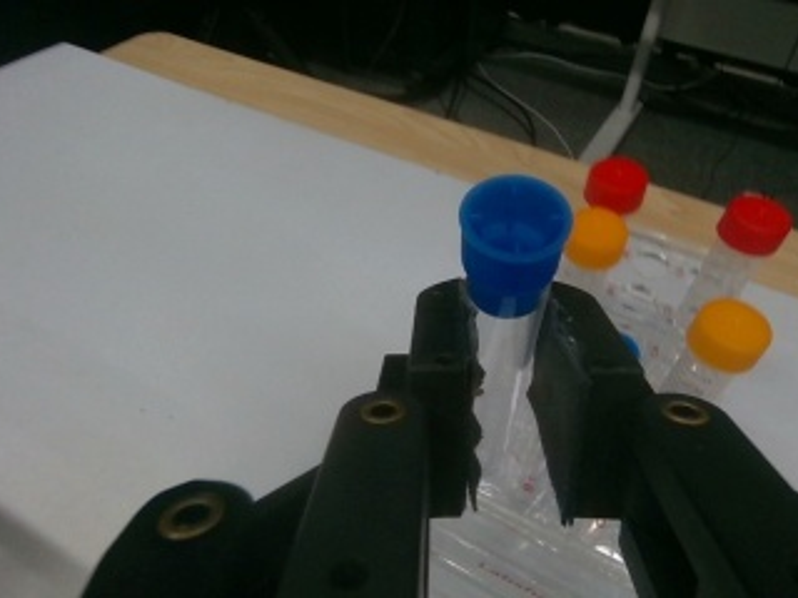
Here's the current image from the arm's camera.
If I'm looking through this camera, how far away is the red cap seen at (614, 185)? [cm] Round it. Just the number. 19
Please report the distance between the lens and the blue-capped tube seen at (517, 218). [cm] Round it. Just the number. 7
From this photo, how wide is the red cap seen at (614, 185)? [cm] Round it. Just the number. 2
